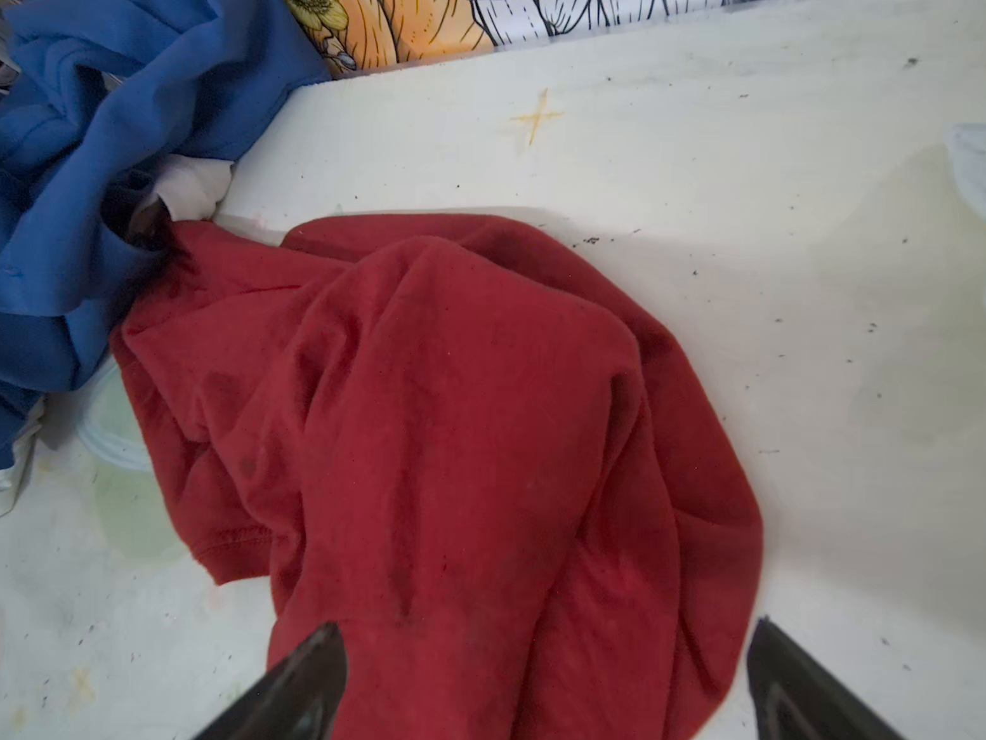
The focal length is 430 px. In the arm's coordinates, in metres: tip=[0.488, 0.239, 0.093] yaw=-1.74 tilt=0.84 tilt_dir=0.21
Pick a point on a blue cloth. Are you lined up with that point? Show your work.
Blue cloth: at (43, 220)
Going straight down, the gripper lands at: (609, 604)
Gap right in the image ≈ -0.338 m
Gap up in the image ≈ 0.202 m
Image right, in the arm's axes = (cos(yaw), sin(yaw)) = (cos(-1.74), sin(-1.74)) = (-0.168, -0.986)
Image up, in the arm's axes = (-sin(yaw), cos(yaw)) = (0.986, -0.168)
Move = gap right × image right + gap up × image up = -0.338 × (-0.168, -0.986) + 0.202 × (0.986, -0.168) = (0.256, 0.299) m
Goal = tip + move = (0.488, 0.239) + (0.256, 0.299) = (0.744, 0.538) m
Distance to move = √(0.256² + 0.299²) = 0.394 m
Lined up (within 0.02 m)? 0.394 ≥ 0.02, so no
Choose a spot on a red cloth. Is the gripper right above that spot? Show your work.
Red cloth: at (436, 437)
Going straight down, the gripper lands at: (609, 604)
Gap right in the image ≈ -0.057 m
Gap up in the image ≈ 0.055 m
Image right, in the arm's axes = (cos(yaw), sin(yaw)) = (cos(-1.74), sin(-1.74)) = (-0.168, -0.986)
Image up, in the arm's axes = (-sin(yaw), cos(yaw)) = (0.986, -0.168)
Move = gap right × image right + gap up × image up = -0.057 × (-0.168, -0.986) + 0.055 × (0.986, -0.168) = (0.064, 0.047) m
Goal = tip + move = (0.488, 0.239) + (0.064, 0.047) = (0.552, 0.286) m
Distance to move = √(0.064² + 0.047²) = 0.079 m
Lined up (within 0.02 m)? 0.079 ≥ 0.02, so no
